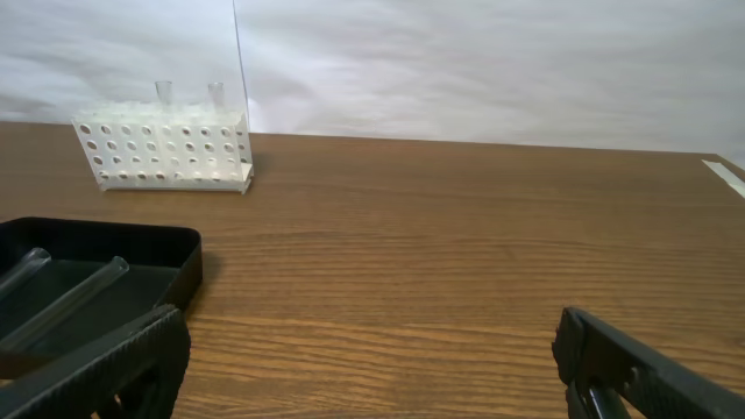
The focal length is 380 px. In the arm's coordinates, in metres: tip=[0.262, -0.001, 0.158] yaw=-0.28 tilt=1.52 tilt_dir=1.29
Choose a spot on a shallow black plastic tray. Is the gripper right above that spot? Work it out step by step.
Shallow black plastic tray: at (158, 249)
Spot straight below the gripper: below the picture
Error right in the picture ≈ -0.189 m
Error up in the picture ≈ 0.201 m
Picture right, in the arm's axes = (cos(yaw), sin(yaw)) = (cos(-0.28), sin(-0.28)) = (0.961, -0.276)
Picture up, in the arm's axes = (-sin(yaw), cos(yaw)) = (0.276, 0.961)
Move = error right × picture right + error up × picture up = -0.189 × (0.961, -0.276) + 0.201 × (0.276, 0.961) = (-0.126, 0.245) m
Target = tip + move = (0.262, -0.001) + (-0.126, 0.245) = (0.136, 0.244) m
Length of the move = √((-0.126)² + 0.245²) = 0.276 m
Lined up (within 0.02 m)? 0.276 ≥ 0.02, so no
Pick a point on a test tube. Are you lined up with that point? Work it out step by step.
Test tube: at (97, 283)
Spot straight below the gripper: below the picture
Error right in the picture ≈ -0.237 m
Error up in the picture ≈ 0.177 m
Picture right, in the arm's axes = (cos(yaw), sin(yaw)) = (cos(-0.28), sin(-0.28)) = (0.961, -0.276)
Picture up, in the arm's axes = (-sin(yaw), cos(yaw)) = (0.276, 0.961)
Move = error right × picture right + error up × picture up = -0.237 × (0.961, -0.276) + 0.177 × (0.276, 0.961) = (-0.179, 0.236) m
Target = tip + move = (0.262, -0.001) + (-0.179, 0.236) = (0.083, 0.235) m
Length of the move = √((-0.179)² + 0.236²) = 0.296 m
Lined up (within 0.02 m)? 0.296 ≥ 0.02, so no
